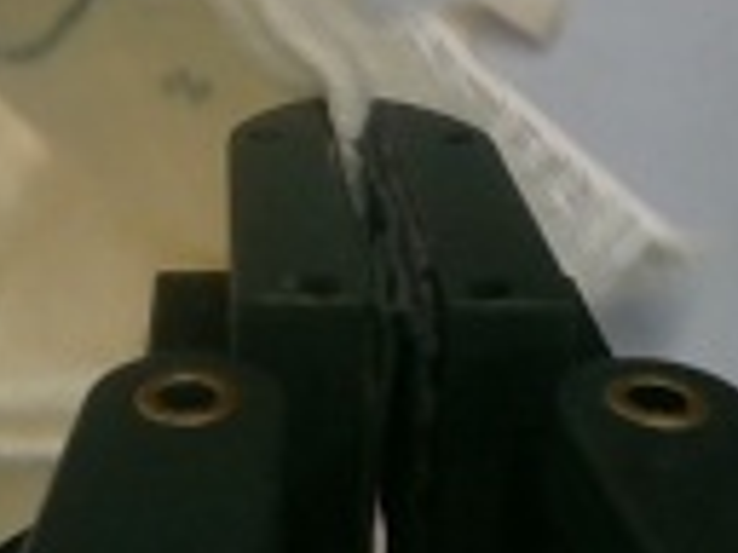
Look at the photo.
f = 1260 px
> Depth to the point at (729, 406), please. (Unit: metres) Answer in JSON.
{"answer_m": 0.079}
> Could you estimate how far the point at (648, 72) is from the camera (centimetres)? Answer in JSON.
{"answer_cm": 25.5}
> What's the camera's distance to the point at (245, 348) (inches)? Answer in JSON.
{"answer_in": 3.3}
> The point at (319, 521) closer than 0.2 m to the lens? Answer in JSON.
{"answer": true}
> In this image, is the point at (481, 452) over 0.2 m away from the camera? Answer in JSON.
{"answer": false}
